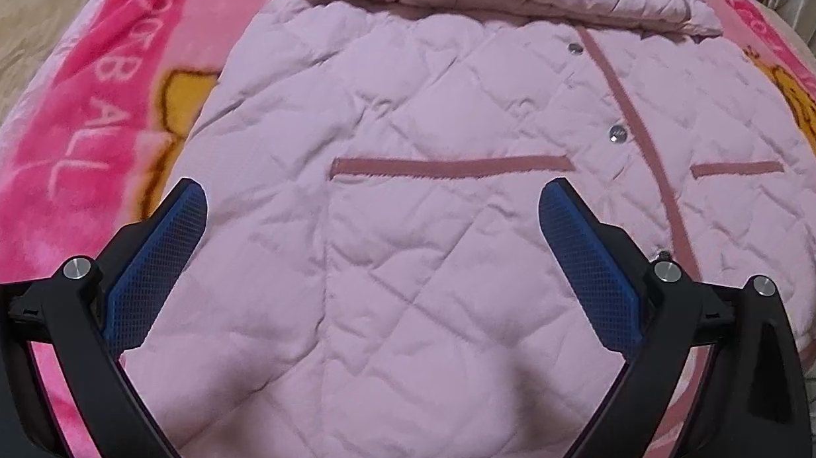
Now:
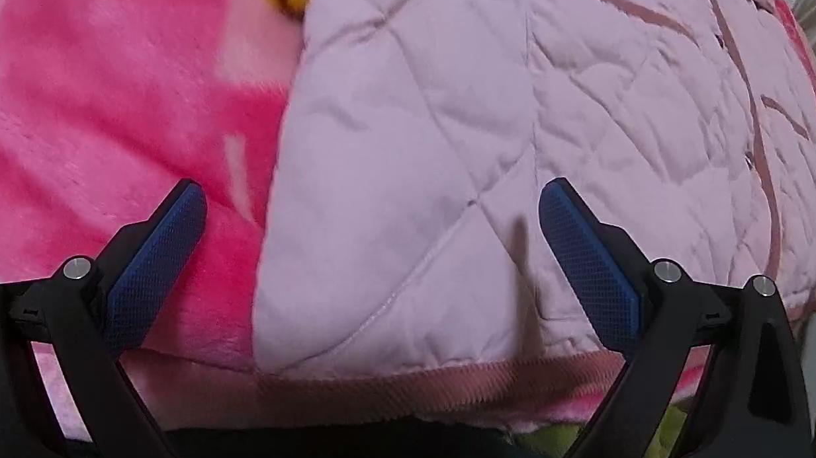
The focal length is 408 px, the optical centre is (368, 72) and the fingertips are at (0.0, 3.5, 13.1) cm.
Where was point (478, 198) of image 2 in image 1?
[262, 387]
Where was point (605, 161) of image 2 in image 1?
[397, 347]
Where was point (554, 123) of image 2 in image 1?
[341, 320]
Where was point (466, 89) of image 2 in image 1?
[243, 309]
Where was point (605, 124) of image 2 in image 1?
[399, 314]
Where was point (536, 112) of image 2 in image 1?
[325, 312]
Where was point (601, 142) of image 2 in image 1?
[394, 331]
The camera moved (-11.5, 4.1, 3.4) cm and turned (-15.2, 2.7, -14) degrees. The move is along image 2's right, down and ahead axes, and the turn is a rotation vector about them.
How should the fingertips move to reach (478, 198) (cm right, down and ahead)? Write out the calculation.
In image 1: (262, 387)
Lens distortion: too large to triangulate
Depth by eye ~ 12.2 cm
Right of the camera ~ 3.5 cm
Down from the camera ~ 4.0 cm
From the fingertips = (right, down, depth) - fingertips = (3.5, 4.0, 12.2) - (0.0, 3.5, 13.1) = (3.5, 0.5, -0.9) cm
Between the fingers? maybe
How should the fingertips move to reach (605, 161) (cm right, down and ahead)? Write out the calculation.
In image 1: (397, 347)
Lens distortion: too large to triangulate
Depth by eye ~ 14.0 cm
Right of the camera ~ 9.5 cm
Down from the camera ~ 3.6 cm
From the fingertips = (right, down, depth) - fingertips = (9.5, 3.6, 14.0) - (0.0, 3.5, 13.1) = (9.5, 0.1, 0.9) cm
Between the fingers? no
